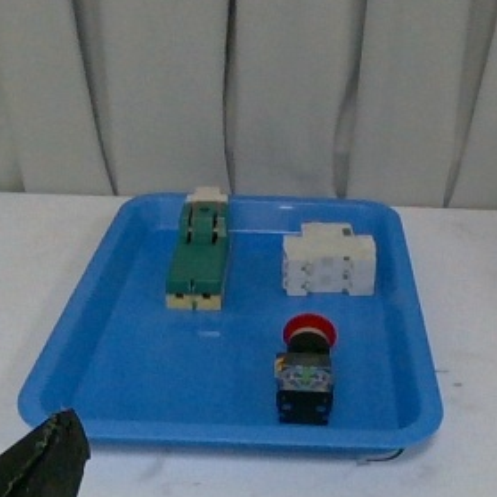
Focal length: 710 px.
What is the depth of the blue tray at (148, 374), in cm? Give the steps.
True size: about 26.2 cm
Edges: (63, 314), (424, 330)
Apparent size = sqrt((424 - 63)^2 + (330 - 314)^2) = 361 px
Distance = focal length * true size / apparent size = 710 * 26.2 / 361 = 51.5 cm
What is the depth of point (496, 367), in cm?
52.6
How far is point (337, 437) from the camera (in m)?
0.416
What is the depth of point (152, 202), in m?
0.682
